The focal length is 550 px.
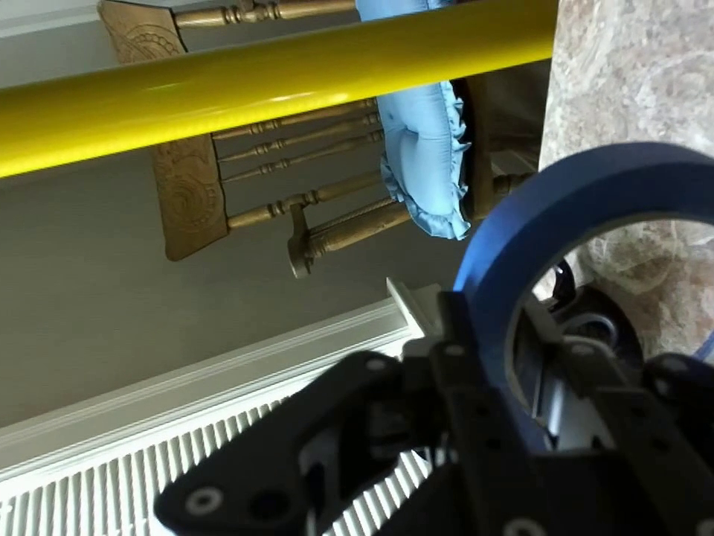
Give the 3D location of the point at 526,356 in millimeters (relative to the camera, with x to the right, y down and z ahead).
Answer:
(45, 23, 142)

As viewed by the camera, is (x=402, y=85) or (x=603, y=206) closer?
(x=603, y=206)

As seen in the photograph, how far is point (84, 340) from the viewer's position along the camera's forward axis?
4.032 ft

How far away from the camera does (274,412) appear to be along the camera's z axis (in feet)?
0.34

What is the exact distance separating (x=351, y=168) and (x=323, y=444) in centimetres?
123.4

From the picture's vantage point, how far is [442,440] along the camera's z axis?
10.5 cm

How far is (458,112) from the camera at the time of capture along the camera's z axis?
2.463 feet

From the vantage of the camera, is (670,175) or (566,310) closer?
(670,175)

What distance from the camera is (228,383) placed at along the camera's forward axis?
1087mm

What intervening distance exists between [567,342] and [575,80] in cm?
24.3

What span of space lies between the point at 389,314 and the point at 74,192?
1089mm

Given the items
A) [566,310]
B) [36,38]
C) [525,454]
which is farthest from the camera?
[36,38]

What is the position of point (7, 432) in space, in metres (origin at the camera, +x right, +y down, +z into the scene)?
(-0.615, 0.291, 0.999)

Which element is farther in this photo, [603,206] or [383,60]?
[383,60]

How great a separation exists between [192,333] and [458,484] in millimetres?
1206

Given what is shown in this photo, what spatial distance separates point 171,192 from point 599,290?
3.394 feet

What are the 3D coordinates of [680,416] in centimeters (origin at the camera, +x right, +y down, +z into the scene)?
(6.7, 3.1, 11.0)

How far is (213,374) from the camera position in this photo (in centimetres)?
110.1

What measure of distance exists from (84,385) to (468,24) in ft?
3.36

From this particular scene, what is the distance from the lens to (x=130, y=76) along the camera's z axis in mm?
474

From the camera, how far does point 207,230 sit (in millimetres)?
1213

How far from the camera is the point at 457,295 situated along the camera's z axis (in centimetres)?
15.8

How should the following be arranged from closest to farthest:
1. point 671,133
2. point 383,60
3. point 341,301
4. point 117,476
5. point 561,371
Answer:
point 561,371, point 671,133, point 383,60, point 117,476, point 341,301
